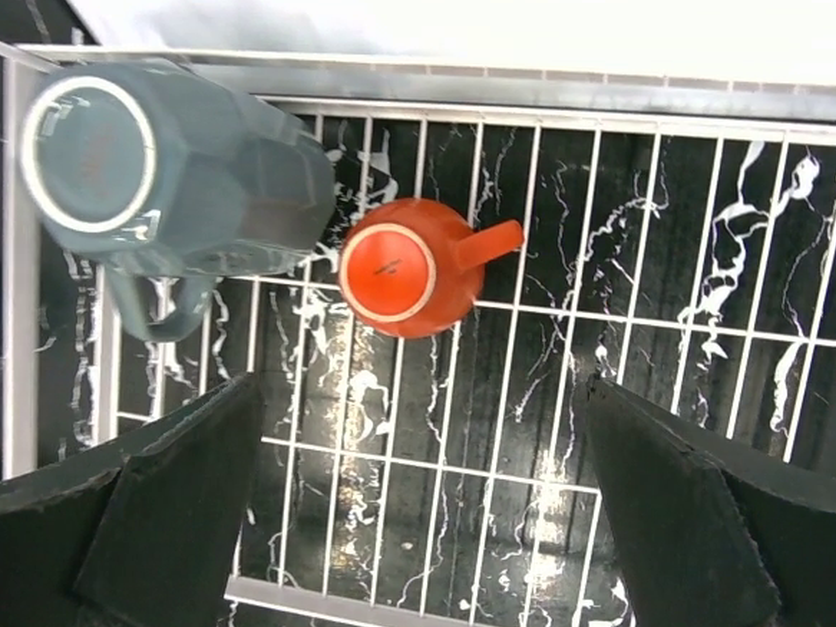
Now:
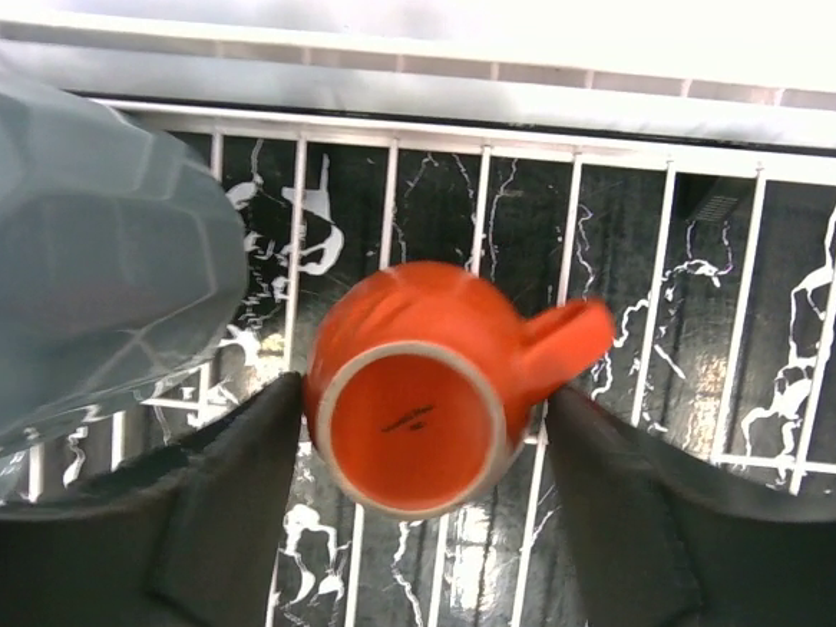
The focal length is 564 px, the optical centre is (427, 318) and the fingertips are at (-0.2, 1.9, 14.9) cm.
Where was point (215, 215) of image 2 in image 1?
[315, 159]
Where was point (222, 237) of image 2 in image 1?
[319, 173]
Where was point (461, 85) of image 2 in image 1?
[466, 81]
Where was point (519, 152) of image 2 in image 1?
[503, 121]
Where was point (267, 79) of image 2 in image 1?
[351, 81]
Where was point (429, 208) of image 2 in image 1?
[454, 164]
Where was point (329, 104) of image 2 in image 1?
[387, 94]
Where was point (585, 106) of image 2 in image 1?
[544, 91]
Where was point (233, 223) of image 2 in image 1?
[326, 167]
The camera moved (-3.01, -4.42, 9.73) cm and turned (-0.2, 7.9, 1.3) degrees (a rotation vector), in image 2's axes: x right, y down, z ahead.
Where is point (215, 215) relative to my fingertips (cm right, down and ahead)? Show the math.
Same point in image 1: (315, 159)
Lens distortion: small
Corrected for the turn = (315, 159) rotated by (0.2, -7.9, -1.3) degrees = (227, 154)
Shift in y = 154 − 215 = -61 px
Pixels from centre = 154 − 318 = -164 px
Depth = (focal length × move down − pixels from centre × move ahead) ÷ shift = (564 × (-4.42) − (-164) × 9.73) ÷ (-61) = (-2492.88 − (-1595.72)) ÷ (-61) = -897.16 ÷ (-61) = 14.7 cm
Right of the camera = (x − centre x) × depth ÷ focal length = (215 − 427) × 14.7 ÷ 564 = -5.5 cm
Down from the camera = (y − centre y) × depth ÷ focal length = (215 − 318) × 14.7 ÷ 564 = -2.7 cm
Offset = (right, down, depth) − fingertips = (-5.5, -2.7, 14.7) − (-0.2, 1.9, 14.9) = (-5.3, -4.6, -0.2) cm
If I closed now, would that point be between the fingertips? no
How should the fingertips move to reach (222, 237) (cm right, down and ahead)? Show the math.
Same point in image 1: (319, 173)
Lens distortion: small
Corrected for the turn = (319, 173) rotated by (0.2, -7.9, -1.3) degrees = (232, 169)
Shift in y = 169 − 237 = -68 px
Pixels from centre = 169 − 318 = -149 px
Depth = (focal length × move down − pixels from centre × move ahead) ÷ shift = (564 × (-4.42) − (-149) × 9.73) ÷ (-68) = (-2492.88 − (-1449.77)) ÷ (-68) = -1043.11 ÷ (-68) = 15.3 cm
Right of the camera = (x − centre x) × depth ÷ focal length = (222 − 427) × 15.3 ÷ 564 = -5.6 cm
Down from the camera = (y − centre y) × depth ÷ focal length = (237 − 318) × 15.3 ÷ 564 = -2.2 cm
Offset = (right, down, depth) − fingertips = (-5.6, -2.2, 15.3) − (-0.2, 1.9, 14.9) = (-5.4, -4.1, 0.4) cm
If I closed now, would that point be between the fingertips? no
